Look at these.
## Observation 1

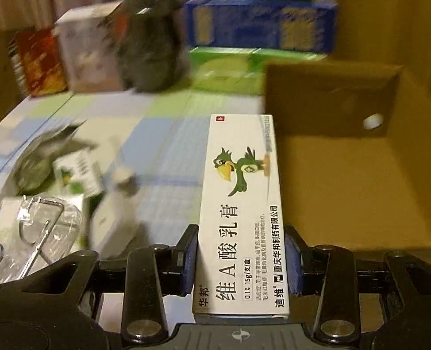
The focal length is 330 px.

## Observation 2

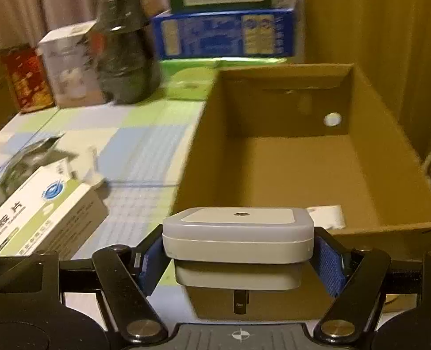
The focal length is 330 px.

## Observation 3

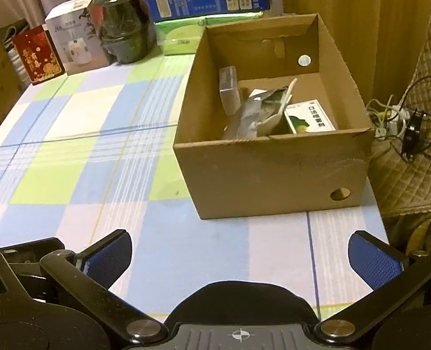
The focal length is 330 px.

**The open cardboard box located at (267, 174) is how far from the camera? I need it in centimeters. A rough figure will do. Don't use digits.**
thirty-six centimetres

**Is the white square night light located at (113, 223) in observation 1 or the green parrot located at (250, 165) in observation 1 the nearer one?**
the green parrot

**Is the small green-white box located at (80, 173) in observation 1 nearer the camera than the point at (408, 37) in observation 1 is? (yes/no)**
yes

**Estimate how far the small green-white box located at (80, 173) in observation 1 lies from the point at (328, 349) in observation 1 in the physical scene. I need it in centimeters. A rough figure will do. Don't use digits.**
forty-two centimetres

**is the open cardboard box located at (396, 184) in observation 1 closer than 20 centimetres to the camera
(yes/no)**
no

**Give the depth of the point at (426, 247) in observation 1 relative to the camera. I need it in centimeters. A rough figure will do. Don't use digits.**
eighteen centimetres

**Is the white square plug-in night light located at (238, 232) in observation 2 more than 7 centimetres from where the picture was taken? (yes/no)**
yes

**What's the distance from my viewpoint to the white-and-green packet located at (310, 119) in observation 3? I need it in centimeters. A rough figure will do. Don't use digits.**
forty-three centimetres

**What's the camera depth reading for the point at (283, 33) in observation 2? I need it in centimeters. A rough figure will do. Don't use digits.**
fifty-five centimetres

